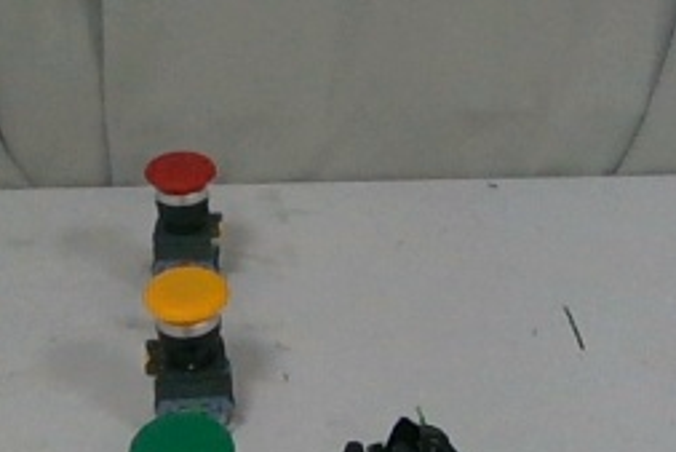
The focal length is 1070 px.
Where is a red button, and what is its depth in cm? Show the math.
Position in the image: (180, 172)
Endpoints: (145, 173), (215, 173)
Size in the image = 215 - 145 = 70 px
Actual size ~ 3.7 cm
Distance = focal length * actual size / size in the image = 1070 * 3.7 / 70 = 56.6 cm
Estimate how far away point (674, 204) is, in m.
0.681
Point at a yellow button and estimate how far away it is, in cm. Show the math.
Position in the image: (185, 298)
Endpoints: (145, 296), (228, 296)
Size in the image = 228 - 145 = 83 px
Actual size ~ 3.8 cm
Distance = focal length * actual size / size in the image = 1070 * 3.8 / 83 = 49.0 cm
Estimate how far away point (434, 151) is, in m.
0.695
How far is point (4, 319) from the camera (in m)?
0.592
